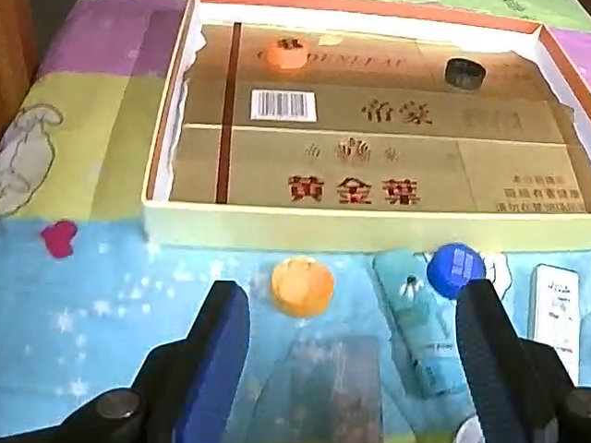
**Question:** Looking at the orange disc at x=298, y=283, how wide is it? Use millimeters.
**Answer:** 31 millimeters or so.

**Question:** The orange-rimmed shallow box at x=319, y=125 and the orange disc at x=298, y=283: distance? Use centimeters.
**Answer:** About 12.4 centimeters apart.

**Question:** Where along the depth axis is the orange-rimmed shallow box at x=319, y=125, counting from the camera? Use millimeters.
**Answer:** 362 millimeters from the camera.

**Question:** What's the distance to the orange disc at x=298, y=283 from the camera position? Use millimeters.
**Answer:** Looks like 267 millimeters.

